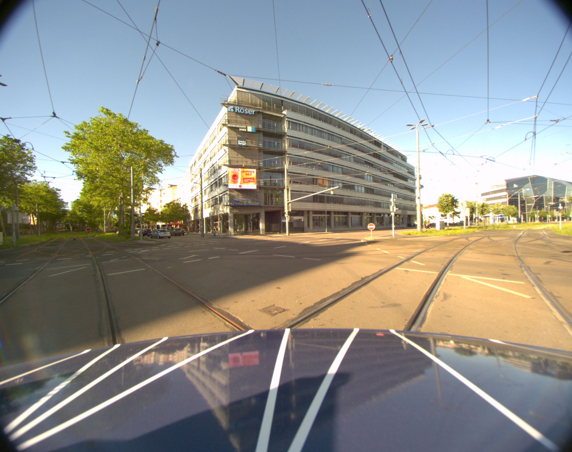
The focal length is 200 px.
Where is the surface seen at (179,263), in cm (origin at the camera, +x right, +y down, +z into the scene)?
(-499, 178, 963)

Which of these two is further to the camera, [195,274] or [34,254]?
[34,254]

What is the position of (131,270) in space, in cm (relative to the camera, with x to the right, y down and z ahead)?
(-638, 183, 846)

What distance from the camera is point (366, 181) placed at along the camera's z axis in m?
49.5

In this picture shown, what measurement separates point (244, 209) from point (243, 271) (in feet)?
90.6

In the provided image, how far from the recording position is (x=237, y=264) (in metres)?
9.06

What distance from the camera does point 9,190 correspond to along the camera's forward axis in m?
28.8

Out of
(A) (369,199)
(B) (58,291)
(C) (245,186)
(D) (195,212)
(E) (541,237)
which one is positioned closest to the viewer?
(B) (58,291)

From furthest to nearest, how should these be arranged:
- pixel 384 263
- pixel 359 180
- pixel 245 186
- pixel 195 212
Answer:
pixel 195 212, pixel 359 180, pixel 245 186, pixel 384 263

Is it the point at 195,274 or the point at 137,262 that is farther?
the point at 137,262

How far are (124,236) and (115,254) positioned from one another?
1951 centimetres

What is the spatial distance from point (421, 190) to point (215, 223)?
37.5 meters

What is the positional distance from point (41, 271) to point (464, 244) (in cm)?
2454

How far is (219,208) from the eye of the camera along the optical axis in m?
39.1

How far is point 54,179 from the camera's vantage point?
591 inches

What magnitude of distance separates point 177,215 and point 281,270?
173 feet

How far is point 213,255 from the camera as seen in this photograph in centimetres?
1198

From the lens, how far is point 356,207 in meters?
46.7

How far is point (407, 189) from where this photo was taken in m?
68.4

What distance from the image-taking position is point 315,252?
12.3m

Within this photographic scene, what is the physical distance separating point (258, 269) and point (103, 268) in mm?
6986

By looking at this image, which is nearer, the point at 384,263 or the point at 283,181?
the point at 384,263

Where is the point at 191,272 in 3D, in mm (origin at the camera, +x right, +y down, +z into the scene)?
(-3564, 1752, 7767)
